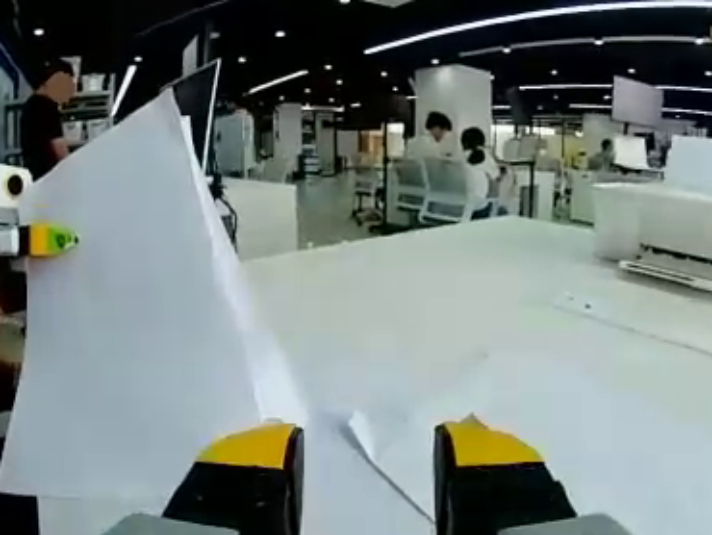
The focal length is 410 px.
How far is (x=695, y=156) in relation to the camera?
0.68m

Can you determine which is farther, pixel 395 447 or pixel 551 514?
pixel 395 447

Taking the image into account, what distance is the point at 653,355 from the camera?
1.105 feet

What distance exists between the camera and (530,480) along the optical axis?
79 mm

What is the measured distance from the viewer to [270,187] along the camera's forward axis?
2135mm

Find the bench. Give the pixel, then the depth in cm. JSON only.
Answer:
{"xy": [520, 297], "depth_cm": 52.9}

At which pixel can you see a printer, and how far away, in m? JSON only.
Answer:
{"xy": [705, 239], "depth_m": 0.521}

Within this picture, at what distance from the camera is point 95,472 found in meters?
0.20

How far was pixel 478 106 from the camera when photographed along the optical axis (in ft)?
17.05

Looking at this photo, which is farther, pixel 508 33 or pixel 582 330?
pixel 508 33

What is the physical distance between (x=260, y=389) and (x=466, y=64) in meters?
5.93

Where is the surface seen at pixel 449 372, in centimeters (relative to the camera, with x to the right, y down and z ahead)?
(8.3, 9.5, 34.9)

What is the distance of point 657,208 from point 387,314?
53.5cm

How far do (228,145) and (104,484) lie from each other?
13.938 feet

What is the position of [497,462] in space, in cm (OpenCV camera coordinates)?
(3.5, 4.9, 8.8)

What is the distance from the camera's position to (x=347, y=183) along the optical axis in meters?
5.11

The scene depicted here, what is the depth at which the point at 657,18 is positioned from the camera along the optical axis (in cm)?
302.2

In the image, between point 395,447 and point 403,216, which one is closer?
point 395,447

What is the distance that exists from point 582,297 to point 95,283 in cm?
57.8
